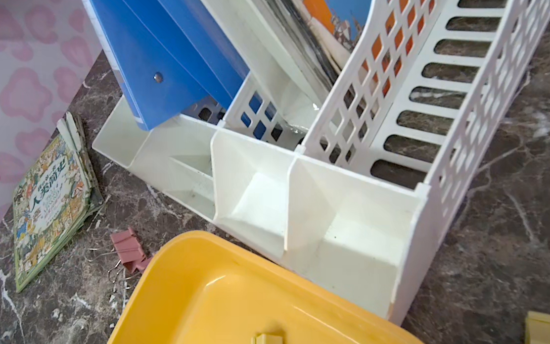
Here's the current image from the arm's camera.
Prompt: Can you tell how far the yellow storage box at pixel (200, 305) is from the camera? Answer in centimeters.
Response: 29.9 cm from the camera.

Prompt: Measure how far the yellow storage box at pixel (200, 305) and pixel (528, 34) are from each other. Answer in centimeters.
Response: Around 32.3 cm.

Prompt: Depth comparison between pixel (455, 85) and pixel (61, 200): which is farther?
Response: Pixel (61, 200) is the farther one.

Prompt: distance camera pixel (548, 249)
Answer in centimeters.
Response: The depth is 21.4 cm.

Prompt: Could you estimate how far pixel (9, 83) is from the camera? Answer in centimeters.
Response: Approximately 60.2 cm.

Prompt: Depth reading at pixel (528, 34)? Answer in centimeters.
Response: About 25.3 cm.

